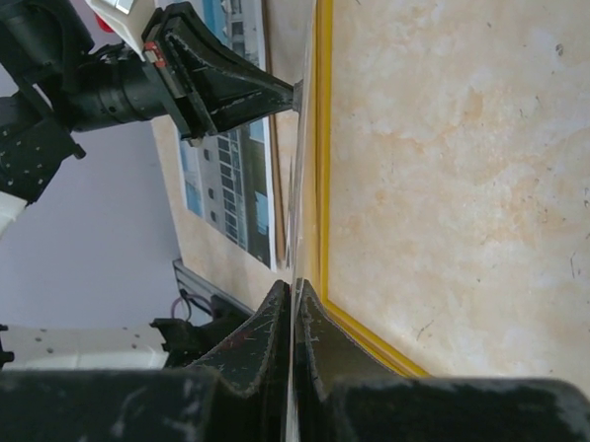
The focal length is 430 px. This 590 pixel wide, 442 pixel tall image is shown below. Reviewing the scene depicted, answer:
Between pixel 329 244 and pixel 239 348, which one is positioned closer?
pixel 239 348

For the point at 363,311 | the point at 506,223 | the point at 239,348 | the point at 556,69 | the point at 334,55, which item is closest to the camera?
the point at 239,348

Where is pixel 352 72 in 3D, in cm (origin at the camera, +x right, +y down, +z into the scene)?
(4.7, -12.1, 34.7)

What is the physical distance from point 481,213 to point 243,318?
468 mm

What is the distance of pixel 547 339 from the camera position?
10.45 inches

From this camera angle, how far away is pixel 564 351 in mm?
258

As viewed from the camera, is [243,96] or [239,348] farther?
[243,96]

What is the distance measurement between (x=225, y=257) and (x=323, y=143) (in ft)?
1.107

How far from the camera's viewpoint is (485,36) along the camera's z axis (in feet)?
0.819

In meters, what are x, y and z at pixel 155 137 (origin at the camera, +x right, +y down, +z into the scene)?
(-0.261, -0.156, 0.809)

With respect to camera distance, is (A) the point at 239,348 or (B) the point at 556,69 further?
(B) the point at 556,69

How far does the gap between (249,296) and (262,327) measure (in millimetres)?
557

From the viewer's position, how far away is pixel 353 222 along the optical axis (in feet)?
1.305

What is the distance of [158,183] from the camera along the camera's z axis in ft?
2.915

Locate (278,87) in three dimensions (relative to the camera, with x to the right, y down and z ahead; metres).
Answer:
(-0.014, -0.113, 0.363)

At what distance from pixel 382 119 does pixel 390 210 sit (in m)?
0.074

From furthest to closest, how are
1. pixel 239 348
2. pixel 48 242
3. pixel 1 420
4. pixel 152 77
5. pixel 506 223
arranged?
pixel 48 242 → pixel 152 77 → pixel 506 223 → pixel 239 348 → pixel 1 420

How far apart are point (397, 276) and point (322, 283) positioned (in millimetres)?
113

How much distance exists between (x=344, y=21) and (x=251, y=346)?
31.7 centimetres

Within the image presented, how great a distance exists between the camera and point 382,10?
1.006 ft

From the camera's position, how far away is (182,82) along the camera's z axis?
0.336 meters

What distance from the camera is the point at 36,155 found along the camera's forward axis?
351mm

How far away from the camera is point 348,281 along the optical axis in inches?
16.87
